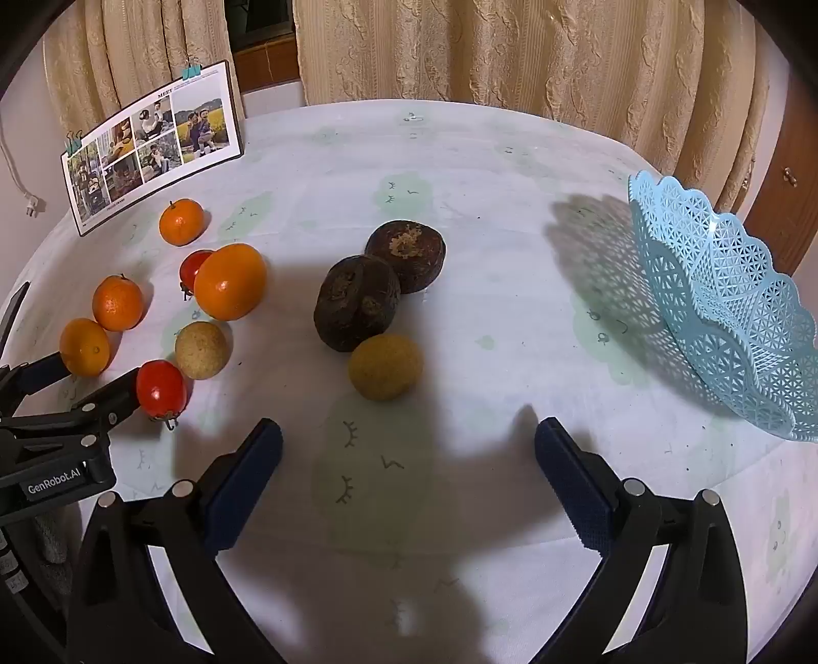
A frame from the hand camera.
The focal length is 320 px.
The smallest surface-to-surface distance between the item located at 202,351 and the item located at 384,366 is 6.1 cm.
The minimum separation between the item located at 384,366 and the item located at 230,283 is 6.5 cm.
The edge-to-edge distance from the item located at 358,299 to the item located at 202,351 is 4.5 cm.
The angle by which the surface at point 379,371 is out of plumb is 60 degrees.
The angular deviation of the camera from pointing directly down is 36 degrees.
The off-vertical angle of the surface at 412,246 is 75 degrees.
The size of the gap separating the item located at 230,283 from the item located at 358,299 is 3.7 cm.
